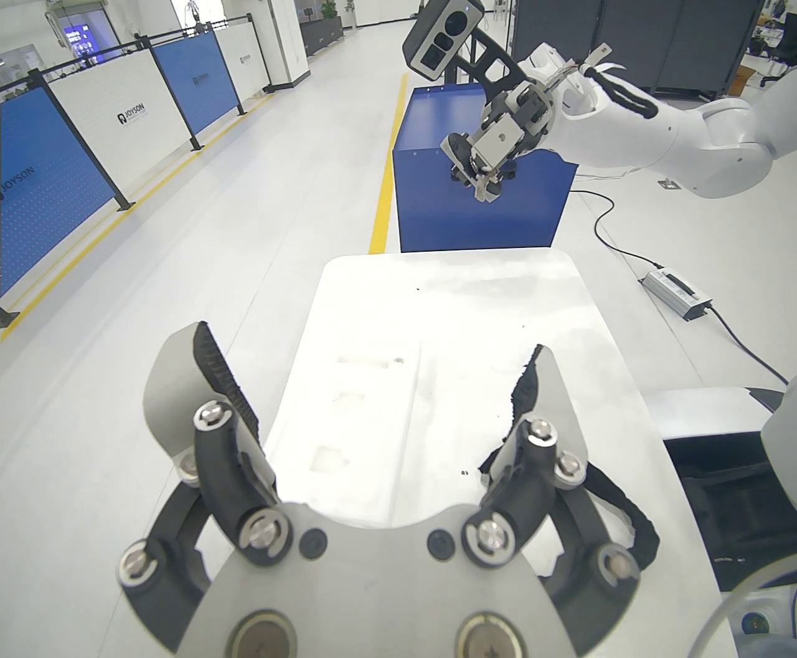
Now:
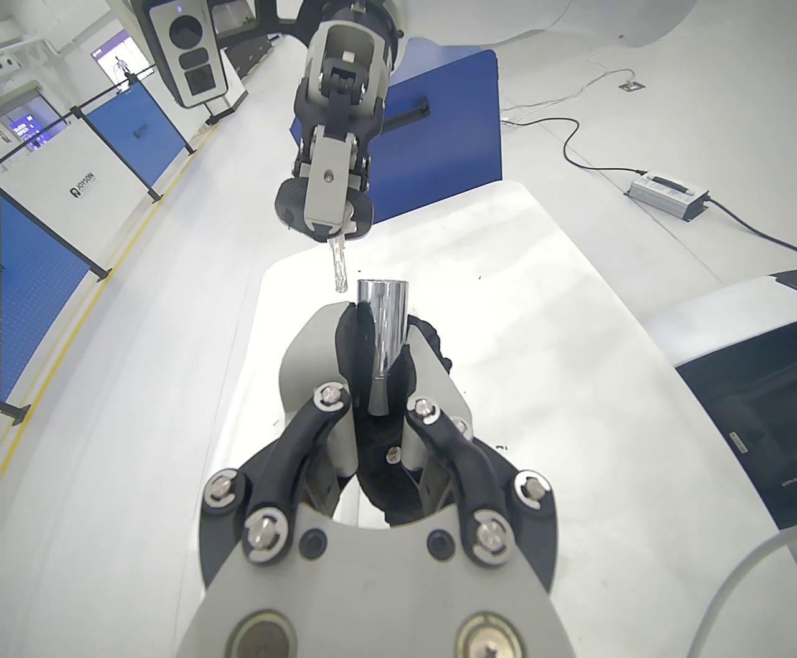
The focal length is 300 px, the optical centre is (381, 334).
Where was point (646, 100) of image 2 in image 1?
[679, 205]
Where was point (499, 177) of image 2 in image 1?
[549, 244]
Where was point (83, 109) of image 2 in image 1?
[151, 41]
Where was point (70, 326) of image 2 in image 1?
[78, 246]
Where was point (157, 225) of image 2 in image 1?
[191, 174]
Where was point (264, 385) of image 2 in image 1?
[322, 365]
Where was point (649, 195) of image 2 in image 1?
[659, 288]
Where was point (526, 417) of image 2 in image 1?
hidden
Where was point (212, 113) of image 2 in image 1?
[270, 82]
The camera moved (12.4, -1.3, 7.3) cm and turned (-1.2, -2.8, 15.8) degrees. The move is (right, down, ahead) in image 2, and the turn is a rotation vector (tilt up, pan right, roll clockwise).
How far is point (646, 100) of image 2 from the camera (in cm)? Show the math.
Match in image 1: (679, 205)
Lens distortion: too large to triangulate
Depth: about 163.0 cm
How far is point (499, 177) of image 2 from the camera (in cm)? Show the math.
Match in image 1: (549, 244)
Lens distortion: small
Corrected for the turn = (549, 244) rotated by (1.2, 2.8, -15.8) degrees = (537, 189)
Disparity in x = 537 - 499 = 38 px
Pixels from centre = 537 - 381 = 156 px
Depth = (focal length * move right - pixels from centre * move ahead) / disparity = (300 * 12.4 - 156 * 7.3) / 38 = (3720 - 1138.8) / 38 = 2581.2 / 38 = 67.9 cm
